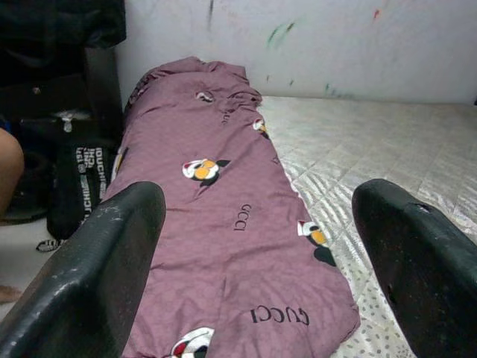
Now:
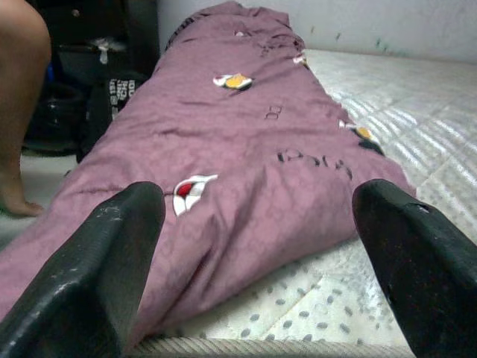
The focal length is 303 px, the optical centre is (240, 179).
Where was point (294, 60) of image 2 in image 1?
[254, 127]
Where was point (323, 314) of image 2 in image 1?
out of view
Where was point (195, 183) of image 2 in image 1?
[188, 341]
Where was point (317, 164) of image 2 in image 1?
[282, 319]
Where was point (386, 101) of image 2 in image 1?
[336, 174]
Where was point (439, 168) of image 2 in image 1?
hidden
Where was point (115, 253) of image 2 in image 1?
on the gripper
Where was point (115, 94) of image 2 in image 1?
[82, 162]
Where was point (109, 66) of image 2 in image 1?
[74, 133]
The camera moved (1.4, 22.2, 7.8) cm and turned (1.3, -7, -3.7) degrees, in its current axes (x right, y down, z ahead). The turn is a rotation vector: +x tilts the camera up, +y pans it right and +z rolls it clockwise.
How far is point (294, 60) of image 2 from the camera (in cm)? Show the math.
Same point in image 1: (254, 127)
Lens distortion: small
With the camera's turn undone = (254, 127) rotated by (-1.3, 7, 3.7) degrees = (295, 136)
Parallax in y = 136 - 60 = 76 px
Pixels from centre = 136 - 179 = -43 px
Depth = (focal length × move down - pixels from centre × move ahead) / parallax = (303 × 22.2 - (-43) × 7.8) / 76 = (6726.6 - (-335.4)) / 76 = 7062 / 76 = 92.9 cm
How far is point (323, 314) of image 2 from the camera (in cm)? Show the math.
Same point in image 1: out of view, so can't triangulate
Depth ≈ 24.2 cm
